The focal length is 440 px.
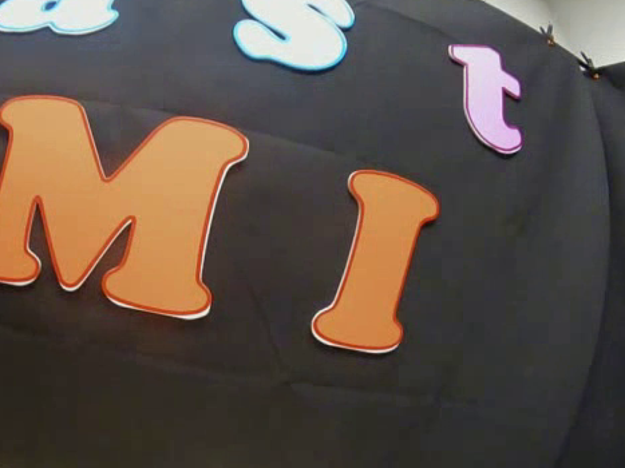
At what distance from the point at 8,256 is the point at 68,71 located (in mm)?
321

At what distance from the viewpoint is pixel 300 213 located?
613mm

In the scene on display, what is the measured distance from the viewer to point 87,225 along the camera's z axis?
523 millimetres

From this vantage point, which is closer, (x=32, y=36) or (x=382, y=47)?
(x=32, y=36)

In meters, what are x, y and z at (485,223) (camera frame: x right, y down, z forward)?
(0.293, -0.037, 0.716)

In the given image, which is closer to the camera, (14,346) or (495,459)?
(14,346)

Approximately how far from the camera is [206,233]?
0.568 metres

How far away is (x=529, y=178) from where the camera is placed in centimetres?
76.4

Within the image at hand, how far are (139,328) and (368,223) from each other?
0.360 m

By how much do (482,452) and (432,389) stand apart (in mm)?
208

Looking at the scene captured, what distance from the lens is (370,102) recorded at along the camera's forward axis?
2.185 feet

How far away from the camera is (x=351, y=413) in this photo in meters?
0.618

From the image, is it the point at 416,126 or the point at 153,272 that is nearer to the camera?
the point at 153,272

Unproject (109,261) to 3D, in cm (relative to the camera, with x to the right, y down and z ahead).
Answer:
(-26.0, 3.2, 52.9)

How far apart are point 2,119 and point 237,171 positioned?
0.346 meters

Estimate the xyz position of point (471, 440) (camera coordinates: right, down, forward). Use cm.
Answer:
(31.5, 38.2, 68.7)

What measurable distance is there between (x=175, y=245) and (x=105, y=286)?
0.112 meters

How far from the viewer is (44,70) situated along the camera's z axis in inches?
20.95

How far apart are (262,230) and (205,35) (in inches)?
13.89

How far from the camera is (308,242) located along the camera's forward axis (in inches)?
24.14

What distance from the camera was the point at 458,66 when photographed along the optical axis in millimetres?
740
